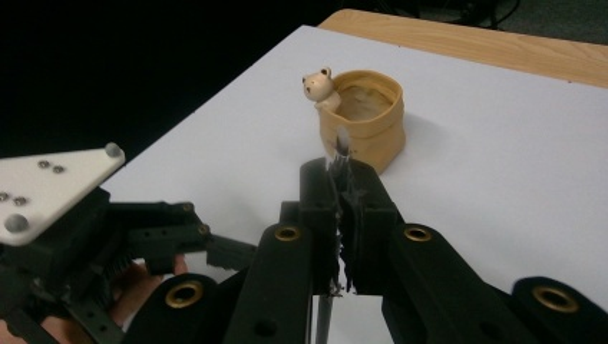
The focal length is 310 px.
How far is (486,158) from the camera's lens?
0.286 m

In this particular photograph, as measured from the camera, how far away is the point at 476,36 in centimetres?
42.2

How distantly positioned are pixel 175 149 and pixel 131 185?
74mm

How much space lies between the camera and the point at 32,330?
5.74 inches

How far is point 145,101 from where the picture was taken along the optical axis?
39.71 inches

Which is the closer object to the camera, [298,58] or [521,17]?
[298,58]

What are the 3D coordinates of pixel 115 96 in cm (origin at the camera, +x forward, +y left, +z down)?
(94.0, 56.9, -23.1)

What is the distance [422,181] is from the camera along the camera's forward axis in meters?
0.292

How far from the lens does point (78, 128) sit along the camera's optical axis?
911 mm

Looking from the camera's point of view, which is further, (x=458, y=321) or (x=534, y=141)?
(x=534, y=141)

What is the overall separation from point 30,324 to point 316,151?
27.0 centimetres

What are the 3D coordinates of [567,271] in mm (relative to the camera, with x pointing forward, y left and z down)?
(216, -185, 69)

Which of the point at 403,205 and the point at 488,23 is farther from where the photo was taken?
the point at 488,23

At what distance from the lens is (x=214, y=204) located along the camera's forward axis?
0.350 meters

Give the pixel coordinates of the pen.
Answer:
(342, 152)

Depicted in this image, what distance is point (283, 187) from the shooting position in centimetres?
33.5

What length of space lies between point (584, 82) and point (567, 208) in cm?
17.7

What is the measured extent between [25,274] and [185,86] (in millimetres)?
1045
